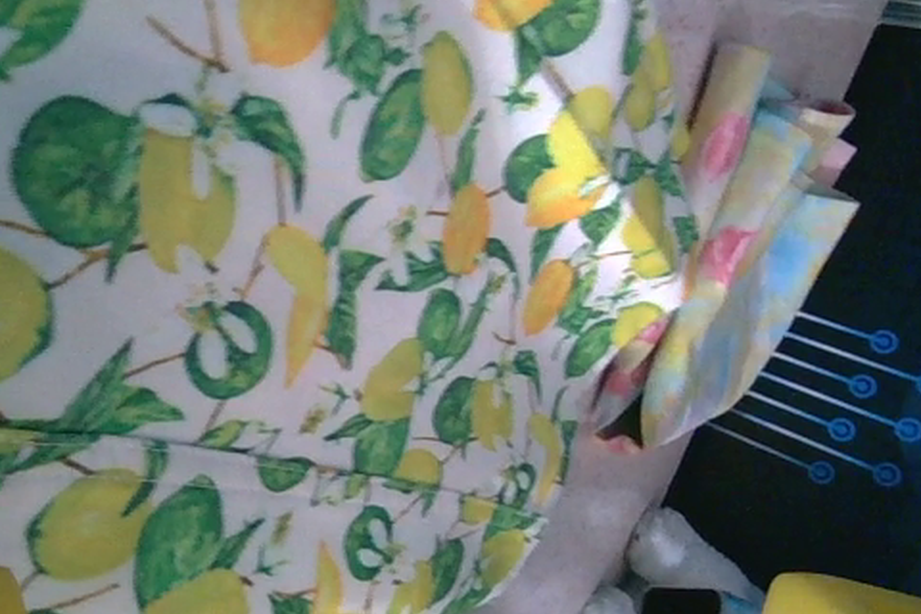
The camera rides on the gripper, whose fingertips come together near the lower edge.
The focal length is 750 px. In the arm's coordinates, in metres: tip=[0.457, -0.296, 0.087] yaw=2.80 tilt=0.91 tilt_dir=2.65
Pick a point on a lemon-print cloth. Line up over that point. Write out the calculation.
Lemon-print cloth: at (221, 223)
Where the gripper would land: (132, 435)
Gap right in the image: about 0.025 m
Gap up in the image: about 0.028 m
Image right, in the arm's axes = (cos(yaw), sin(yaw)) = (cos(2.80), sin(2.80)) = (-0.942, 0.335)
Image up, in the arm's axes = (-sin(yaw), cos(yaw)) = (-0.335, -0.942)
Move = gap right * image right + gap up * image up = 0.025 * (-0.942, 0.335) + 0.028 * (-0.335, -0.942) = (-0.033, -0.018) m
Goal = tip + move = (0.457, -0.296) + (-0.033, -0.018) = (0.424, -0.314) m
Length of the move = sqrt((-0.033)^2 + (-0.018)^2) = 0.038 m
Lined up before moving (within 0.02 m)? 0.038 >= 0.02, so no
